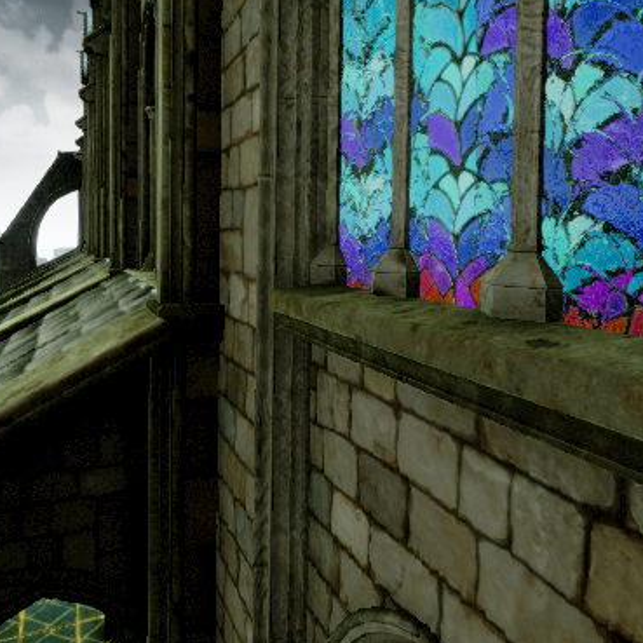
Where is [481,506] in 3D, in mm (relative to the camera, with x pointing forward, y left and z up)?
(2443, -668, -753)

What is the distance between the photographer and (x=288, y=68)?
375 centimetres

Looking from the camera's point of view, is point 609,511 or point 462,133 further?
point 462,133

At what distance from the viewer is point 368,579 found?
3.40m

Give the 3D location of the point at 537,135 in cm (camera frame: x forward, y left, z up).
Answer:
(212, -84, 73)

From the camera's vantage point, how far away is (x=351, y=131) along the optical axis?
388cm

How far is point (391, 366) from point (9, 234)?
38684 millimetres

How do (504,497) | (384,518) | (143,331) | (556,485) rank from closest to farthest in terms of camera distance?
(556,485), (504,497), (384,518), (143,331)

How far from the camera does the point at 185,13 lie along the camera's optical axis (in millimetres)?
4493

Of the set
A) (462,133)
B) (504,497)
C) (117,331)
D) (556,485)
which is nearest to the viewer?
(556,485)

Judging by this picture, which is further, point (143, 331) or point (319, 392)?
point (143, 331)

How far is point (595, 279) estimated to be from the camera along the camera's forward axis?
66.0 feet

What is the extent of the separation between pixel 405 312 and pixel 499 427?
0.64 meters

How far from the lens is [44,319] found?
909 centimetres

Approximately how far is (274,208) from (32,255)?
37.0 metres

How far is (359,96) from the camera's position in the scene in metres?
3.94

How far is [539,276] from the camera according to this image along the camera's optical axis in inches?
83.2

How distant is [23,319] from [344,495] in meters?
7.90

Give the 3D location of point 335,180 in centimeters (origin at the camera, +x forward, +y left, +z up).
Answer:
(371, -10, 97)

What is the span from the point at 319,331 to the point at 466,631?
1.59m

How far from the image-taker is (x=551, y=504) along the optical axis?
2.10 meters

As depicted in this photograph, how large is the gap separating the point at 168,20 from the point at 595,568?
15.9ft

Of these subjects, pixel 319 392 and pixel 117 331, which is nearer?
pixel 319 392
